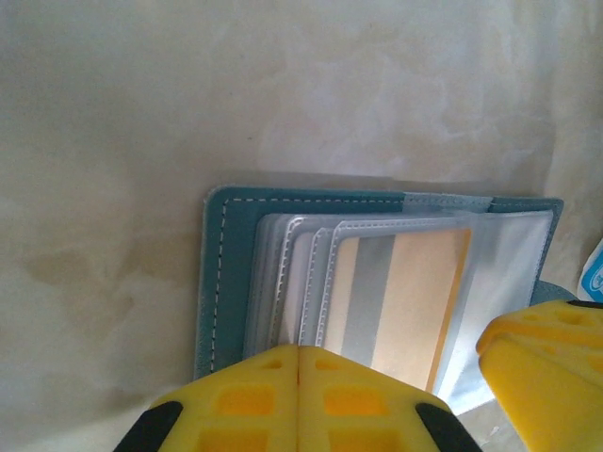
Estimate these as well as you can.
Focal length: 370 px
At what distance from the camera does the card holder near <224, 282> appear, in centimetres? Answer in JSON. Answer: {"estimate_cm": 8.7}
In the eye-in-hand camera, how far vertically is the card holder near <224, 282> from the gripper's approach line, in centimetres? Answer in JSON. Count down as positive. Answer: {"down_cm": -2.3}
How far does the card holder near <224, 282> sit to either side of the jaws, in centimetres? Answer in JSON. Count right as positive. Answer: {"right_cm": -1.7}
